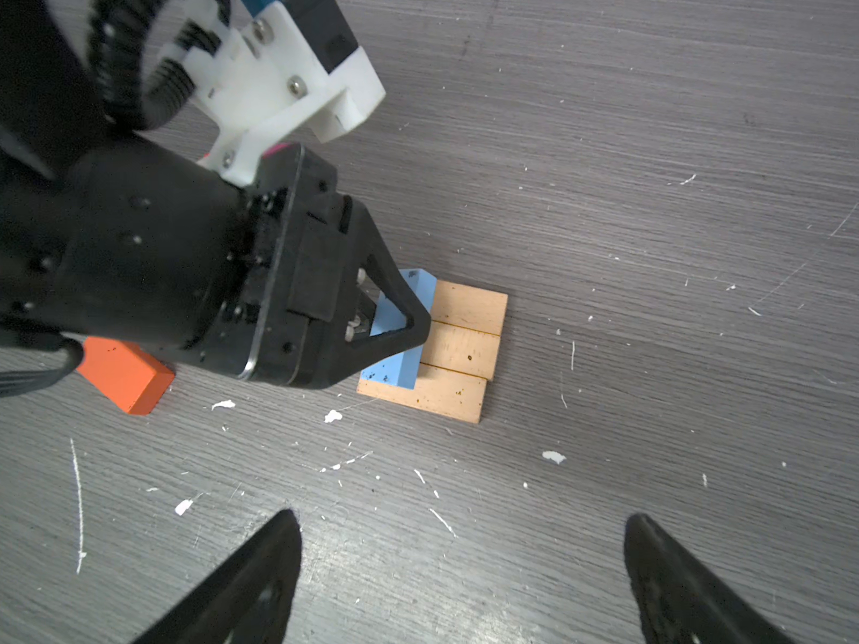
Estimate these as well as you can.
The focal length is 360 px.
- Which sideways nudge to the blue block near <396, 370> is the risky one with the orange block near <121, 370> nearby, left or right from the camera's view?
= left
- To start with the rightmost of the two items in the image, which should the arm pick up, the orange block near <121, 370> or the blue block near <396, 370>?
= the blue block
